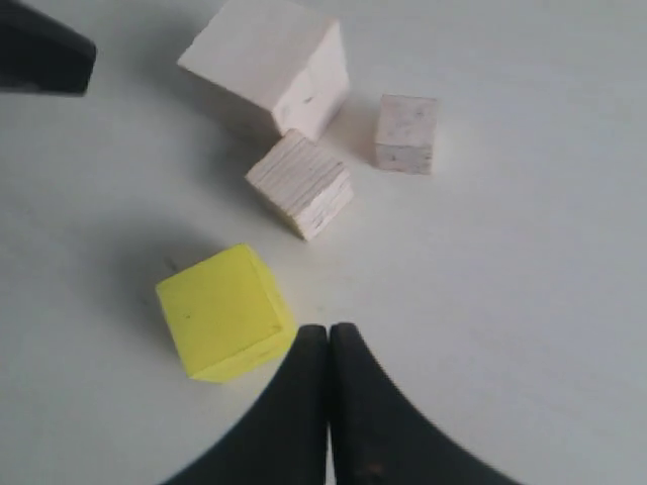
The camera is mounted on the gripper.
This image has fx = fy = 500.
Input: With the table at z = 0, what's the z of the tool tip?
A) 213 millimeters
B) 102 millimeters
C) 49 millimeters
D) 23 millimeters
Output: A)
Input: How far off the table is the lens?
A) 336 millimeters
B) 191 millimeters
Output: A)
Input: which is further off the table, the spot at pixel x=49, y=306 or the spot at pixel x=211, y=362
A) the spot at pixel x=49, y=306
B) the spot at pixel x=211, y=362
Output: B)
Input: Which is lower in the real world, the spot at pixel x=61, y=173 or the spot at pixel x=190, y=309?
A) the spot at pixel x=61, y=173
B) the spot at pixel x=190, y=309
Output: A)
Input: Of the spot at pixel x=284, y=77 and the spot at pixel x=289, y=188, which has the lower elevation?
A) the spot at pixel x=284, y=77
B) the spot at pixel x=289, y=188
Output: B)
